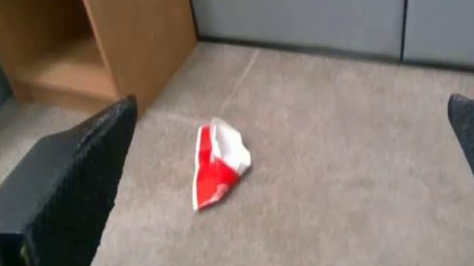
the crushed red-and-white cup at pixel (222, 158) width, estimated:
0.11 m
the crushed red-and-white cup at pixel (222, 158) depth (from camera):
0.67 m
